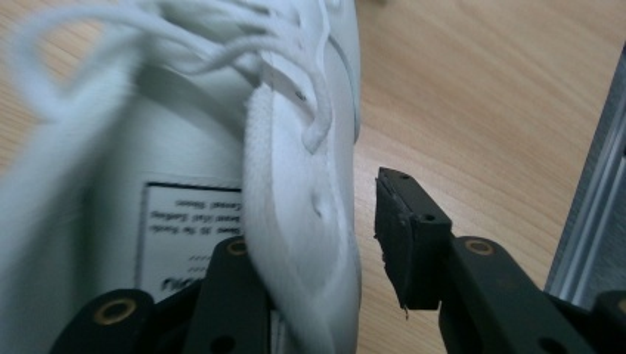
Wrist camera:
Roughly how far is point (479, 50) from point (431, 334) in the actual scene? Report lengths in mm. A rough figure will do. 170 mm
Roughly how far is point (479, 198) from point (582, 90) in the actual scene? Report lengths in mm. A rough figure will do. 109 mm
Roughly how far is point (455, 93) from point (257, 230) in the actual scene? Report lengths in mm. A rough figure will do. 173 mm
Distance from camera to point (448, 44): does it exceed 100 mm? yes
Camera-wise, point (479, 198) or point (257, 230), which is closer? point (257, 230)
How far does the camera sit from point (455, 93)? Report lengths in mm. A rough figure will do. 192 mm
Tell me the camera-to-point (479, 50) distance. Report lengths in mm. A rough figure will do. 199 mm
